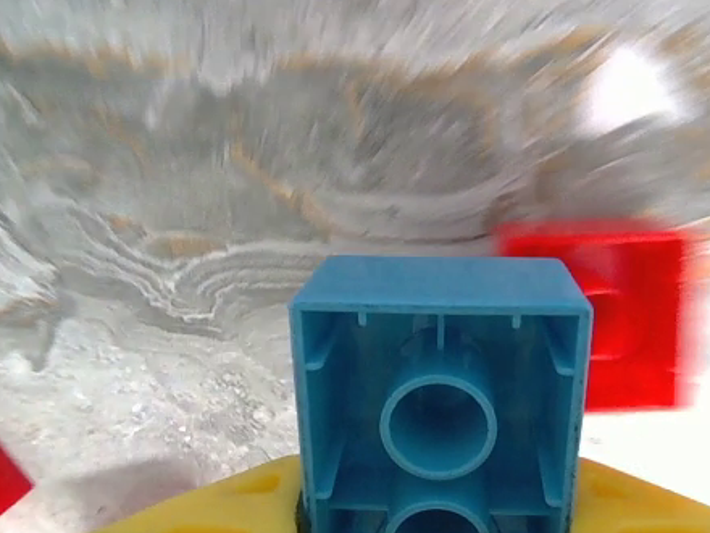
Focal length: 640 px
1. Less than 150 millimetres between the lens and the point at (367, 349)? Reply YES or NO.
YES
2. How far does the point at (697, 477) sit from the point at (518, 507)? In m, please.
0.08 metres
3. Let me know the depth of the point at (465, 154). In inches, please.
5 inches
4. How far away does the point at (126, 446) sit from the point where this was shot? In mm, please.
144 millimetres
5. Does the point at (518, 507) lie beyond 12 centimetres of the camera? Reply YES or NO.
NO
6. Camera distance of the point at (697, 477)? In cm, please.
13 centimetres
